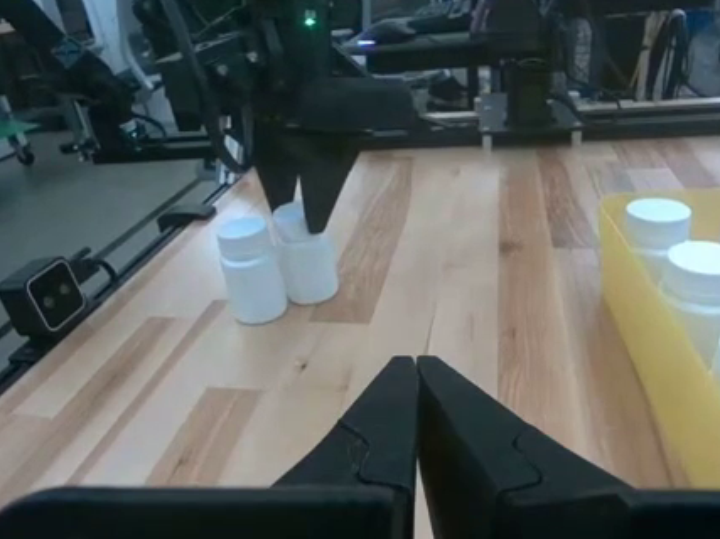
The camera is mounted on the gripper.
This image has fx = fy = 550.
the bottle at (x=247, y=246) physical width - 3.7 centimetres
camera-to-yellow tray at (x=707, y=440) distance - 21.8 centimetres
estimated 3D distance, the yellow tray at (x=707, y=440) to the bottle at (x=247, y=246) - 28.0 centimetres
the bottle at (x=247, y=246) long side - 7.6 centimetres
